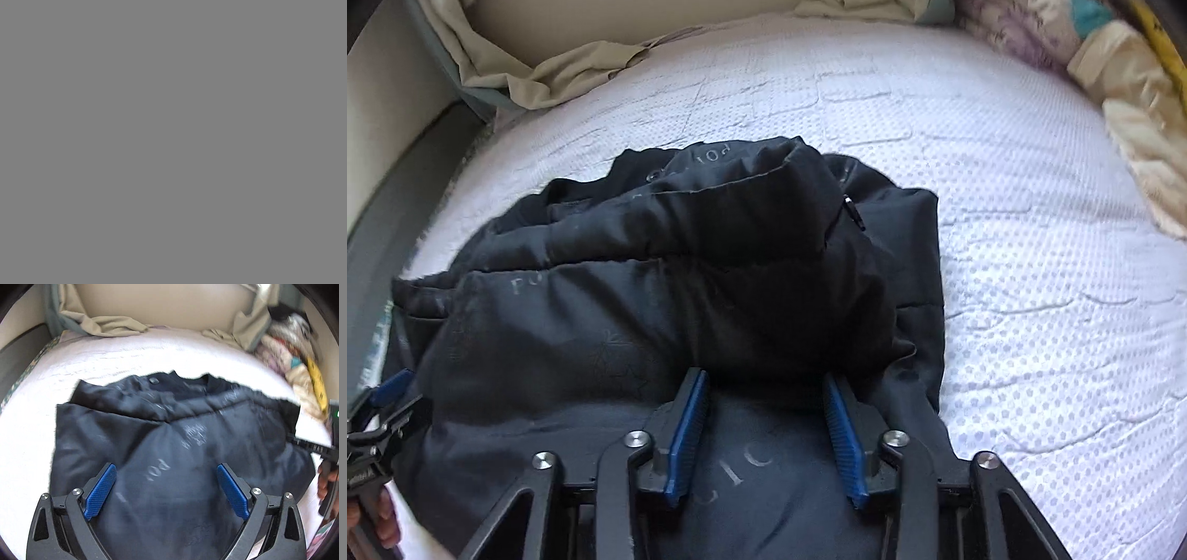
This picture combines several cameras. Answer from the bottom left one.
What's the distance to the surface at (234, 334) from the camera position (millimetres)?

Around 625 millimetres.

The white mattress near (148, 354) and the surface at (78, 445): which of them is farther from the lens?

Farther: the white mattress near (148, 354)

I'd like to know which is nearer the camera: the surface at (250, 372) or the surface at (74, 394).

Should be the surface at (74, 394).

